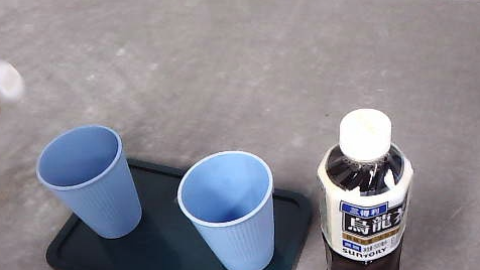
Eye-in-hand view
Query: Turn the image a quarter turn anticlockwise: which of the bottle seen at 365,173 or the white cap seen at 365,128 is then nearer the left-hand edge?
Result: The white cap
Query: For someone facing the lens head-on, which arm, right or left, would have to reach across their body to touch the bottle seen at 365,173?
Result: Right
